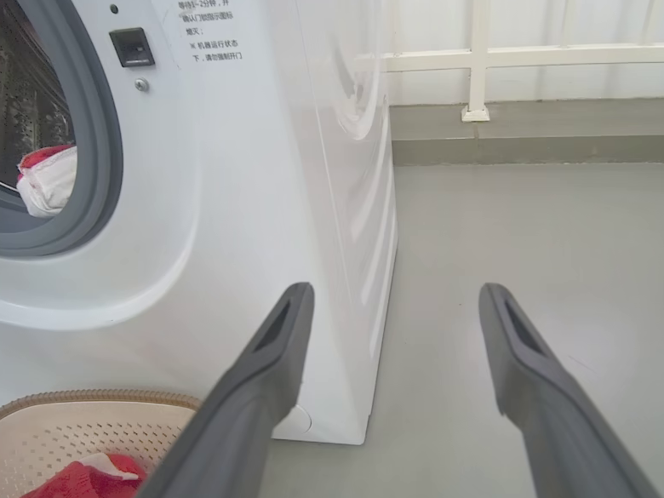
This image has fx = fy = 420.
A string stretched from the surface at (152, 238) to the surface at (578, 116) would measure one thousand fifty millimetres.
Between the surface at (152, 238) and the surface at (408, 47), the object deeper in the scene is the surface at (408, 47).
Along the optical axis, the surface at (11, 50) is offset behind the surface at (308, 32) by three hundred thirty-five millimetres.
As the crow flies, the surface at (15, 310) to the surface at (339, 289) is three hundred forty-one millimetres.
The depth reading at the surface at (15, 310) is four hundred forty-nine millimetres.
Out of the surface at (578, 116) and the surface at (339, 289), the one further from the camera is the surface at (578, 116).
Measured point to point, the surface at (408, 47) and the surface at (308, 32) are eight hundred thirty-nine millimetres apart.
